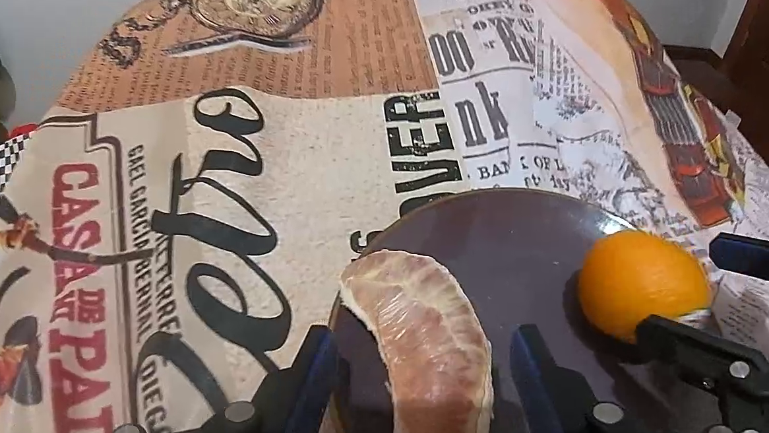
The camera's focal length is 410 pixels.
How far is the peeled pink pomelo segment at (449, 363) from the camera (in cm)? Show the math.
Physical size: about 4.0 cm
Edge pixels: (387, 383), (491, 351)
Size in pixels = sqrt((491 - 387)^2 + (383 - 351)^2) = 109 px
Depth = focal length * physical size / size in pixels = 410 * 4.0 / 109 = 15.0 cm
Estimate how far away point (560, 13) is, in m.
0.33
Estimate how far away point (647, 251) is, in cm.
15.2
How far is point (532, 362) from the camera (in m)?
0.10
